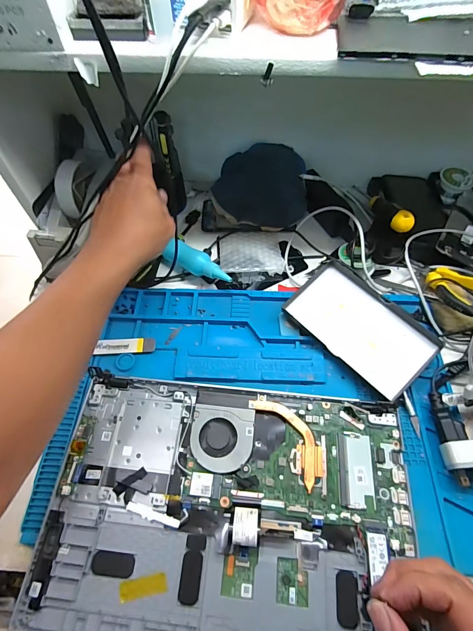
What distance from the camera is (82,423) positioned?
1.253 feet

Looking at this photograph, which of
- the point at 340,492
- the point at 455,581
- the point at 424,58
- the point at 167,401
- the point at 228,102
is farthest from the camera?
the point at 228,102

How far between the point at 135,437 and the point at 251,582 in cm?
18.2

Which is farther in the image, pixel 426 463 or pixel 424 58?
pixel 426 463

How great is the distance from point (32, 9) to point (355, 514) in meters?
0.54

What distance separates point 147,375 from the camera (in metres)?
0.42

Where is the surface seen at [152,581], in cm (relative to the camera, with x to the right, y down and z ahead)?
(-7.8, 24.7, 31.2)

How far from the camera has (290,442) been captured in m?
0.37

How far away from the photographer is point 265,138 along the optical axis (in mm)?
591

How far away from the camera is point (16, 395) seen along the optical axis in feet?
0.91

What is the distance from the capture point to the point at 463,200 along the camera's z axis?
58.1cm

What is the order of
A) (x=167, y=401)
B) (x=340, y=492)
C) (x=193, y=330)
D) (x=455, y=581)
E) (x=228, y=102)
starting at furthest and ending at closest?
(x=228, y=102)
(x=193, y=330)
(x=167, y=401)
(x=340, y=492)
(x=455, y=581)

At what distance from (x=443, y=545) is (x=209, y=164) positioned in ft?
2.00

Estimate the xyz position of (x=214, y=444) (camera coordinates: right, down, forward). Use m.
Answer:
(-0.024, 0.141, 0.368)

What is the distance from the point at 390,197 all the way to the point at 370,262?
157 millimetres

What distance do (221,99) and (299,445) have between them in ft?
1.73

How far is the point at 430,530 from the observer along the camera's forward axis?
34.4 centimetres

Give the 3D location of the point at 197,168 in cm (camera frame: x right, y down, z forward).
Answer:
(-6.9, -25.6, 58.4)

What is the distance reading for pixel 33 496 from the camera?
1.178 feet

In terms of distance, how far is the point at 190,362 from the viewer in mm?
429

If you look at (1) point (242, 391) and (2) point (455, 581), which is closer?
(2) point (455, 581)

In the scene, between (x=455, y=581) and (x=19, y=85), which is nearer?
(x=455, y=581)

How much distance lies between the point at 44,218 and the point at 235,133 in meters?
0.34
